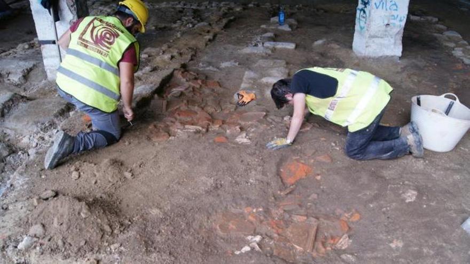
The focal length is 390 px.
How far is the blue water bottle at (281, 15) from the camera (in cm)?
712.5
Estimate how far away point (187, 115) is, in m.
4.14
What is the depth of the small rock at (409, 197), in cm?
297.3
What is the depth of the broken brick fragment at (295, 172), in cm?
328.1
